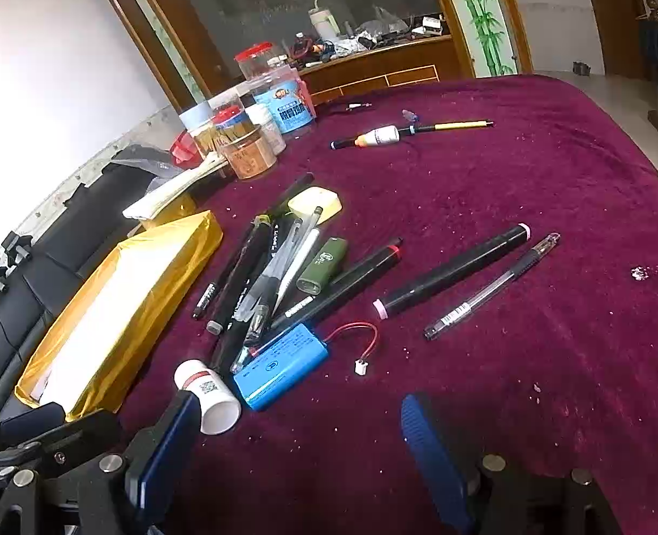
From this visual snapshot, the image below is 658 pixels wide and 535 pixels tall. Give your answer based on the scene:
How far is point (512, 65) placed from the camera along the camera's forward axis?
1.068m

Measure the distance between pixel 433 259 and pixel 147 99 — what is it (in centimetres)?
211.0

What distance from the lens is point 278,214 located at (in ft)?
1.272

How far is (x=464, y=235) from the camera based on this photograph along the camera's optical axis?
0.915 feet

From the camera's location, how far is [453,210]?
311 millimetres

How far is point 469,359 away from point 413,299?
2.48 inches

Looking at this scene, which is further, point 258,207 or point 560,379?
point 258,207

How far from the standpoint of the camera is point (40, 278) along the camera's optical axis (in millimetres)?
966

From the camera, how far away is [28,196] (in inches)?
42.12

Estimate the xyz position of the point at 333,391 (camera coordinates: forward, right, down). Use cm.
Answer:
(20.6, 0.3, 8.0)

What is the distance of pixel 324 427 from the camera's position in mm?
186

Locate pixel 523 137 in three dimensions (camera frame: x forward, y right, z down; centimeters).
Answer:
(38.6, 27.6, -19.0)

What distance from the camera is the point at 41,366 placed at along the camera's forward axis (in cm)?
32.4

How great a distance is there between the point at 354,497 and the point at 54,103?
2017 millimetres

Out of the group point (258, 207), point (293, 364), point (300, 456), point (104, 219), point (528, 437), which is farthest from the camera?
point (104, 219)

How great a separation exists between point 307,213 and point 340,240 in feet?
0.243

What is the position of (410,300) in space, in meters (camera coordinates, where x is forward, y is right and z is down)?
(0.235, 0.059, 0.023)

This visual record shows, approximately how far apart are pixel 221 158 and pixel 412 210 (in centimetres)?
41.7

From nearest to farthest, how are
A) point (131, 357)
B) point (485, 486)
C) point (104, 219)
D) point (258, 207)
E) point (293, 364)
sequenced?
point (485, 486)
point (293, 364)
point (131, 357)
point (258, 207)
point (104, 219)

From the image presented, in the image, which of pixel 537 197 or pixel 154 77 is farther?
pixel 154 77

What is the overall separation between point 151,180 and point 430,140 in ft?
4.689

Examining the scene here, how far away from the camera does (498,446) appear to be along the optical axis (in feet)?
0.462
